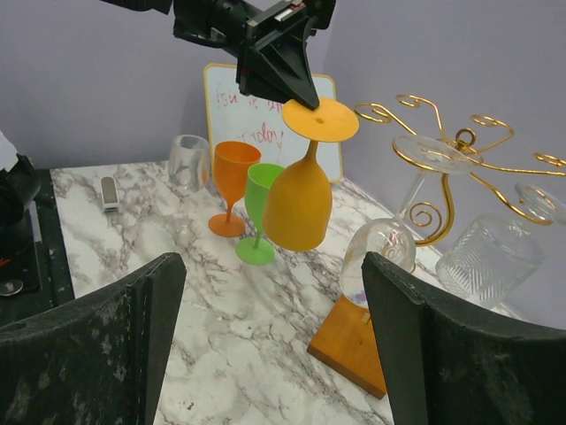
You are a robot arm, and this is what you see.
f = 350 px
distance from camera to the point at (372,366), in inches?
19.2 in.
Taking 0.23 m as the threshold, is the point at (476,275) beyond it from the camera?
Yes.
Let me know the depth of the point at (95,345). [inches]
3.1 in.
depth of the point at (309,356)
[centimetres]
50.2 cm.
